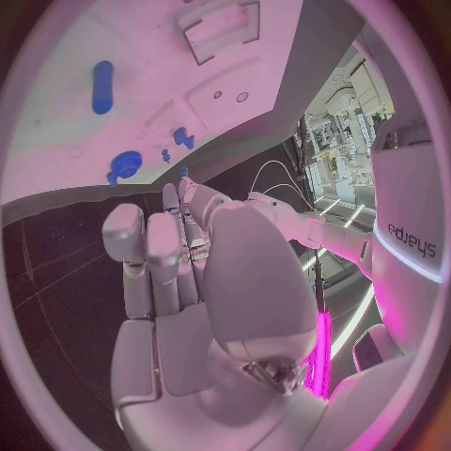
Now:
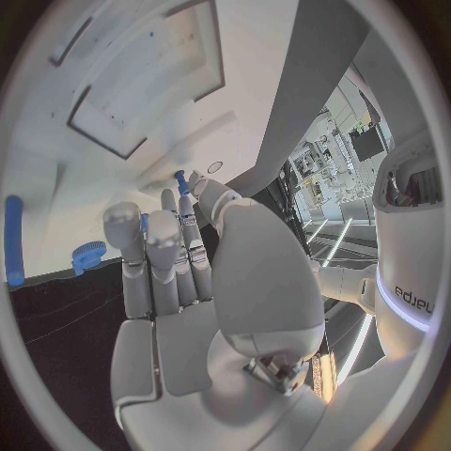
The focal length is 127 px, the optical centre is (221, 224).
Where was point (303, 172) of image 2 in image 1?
[322, 145]
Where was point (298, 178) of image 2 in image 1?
[315, 149]
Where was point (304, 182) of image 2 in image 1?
[321, 155]
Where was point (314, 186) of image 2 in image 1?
[330, 161]
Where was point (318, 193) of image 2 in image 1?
[334, 169]
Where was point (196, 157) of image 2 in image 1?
[231, 84]
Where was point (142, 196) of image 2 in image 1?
[186, 108]
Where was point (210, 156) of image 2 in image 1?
[240, 87]
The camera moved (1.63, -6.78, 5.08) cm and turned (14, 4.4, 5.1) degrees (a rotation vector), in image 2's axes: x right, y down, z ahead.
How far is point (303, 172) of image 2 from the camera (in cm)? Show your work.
Match in image 1: (322, 145)
Lens distortion: too large to triangulate
Estimated depth ≈ 287.2 cm
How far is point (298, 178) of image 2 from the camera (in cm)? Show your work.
Match in image 1: (315, 149)
Lens distortion: too large to triangulate
Estimated depth ≈ 280.4 cm
